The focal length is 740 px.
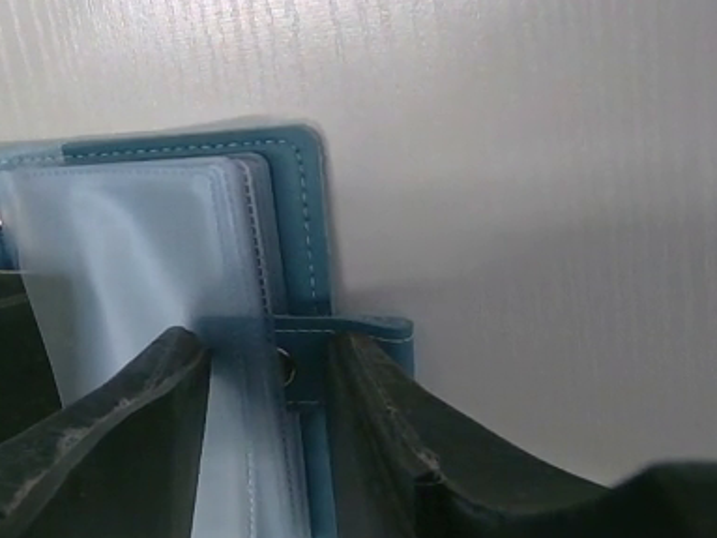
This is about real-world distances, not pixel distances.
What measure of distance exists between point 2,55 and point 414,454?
130 mm

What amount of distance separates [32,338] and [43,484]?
103 millimetres

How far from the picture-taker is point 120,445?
8.2 cm

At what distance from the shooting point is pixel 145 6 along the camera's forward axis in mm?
144

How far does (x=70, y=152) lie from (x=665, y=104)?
0.390 ft

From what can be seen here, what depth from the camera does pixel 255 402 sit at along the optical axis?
15.2 centimetres

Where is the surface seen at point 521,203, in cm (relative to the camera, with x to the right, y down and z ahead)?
(3.0, -1.2, 14.2)

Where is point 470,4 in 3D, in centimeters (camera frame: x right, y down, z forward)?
(2.0, -4.7, 13.2)

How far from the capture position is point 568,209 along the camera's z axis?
0.459 ft

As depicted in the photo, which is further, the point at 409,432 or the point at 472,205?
the point at 472,205

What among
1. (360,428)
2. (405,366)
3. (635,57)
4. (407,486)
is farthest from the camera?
(405,366)

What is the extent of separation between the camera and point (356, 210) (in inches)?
5.84

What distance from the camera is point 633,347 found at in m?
0.146

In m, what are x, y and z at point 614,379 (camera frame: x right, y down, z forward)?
(0.049, 0.021, 0.149)

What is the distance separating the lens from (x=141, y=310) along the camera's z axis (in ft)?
0.496

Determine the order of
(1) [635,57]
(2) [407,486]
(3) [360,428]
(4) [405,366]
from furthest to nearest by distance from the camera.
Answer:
1. (4) [405,366]
2. (1) [635,57]
3. (3) [360,428]
4. (2) [407,486]

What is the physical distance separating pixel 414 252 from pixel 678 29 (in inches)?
2.36

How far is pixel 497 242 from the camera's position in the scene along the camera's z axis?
0.145 metres

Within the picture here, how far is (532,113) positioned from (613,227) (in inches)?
1.01

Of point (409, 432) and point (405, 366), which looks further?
point (405, 366)

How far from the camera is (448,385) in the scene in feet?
0.514

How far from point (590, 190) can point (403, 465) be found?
0.078 m

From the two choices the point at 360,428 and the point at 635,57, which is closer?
the point at 360,428
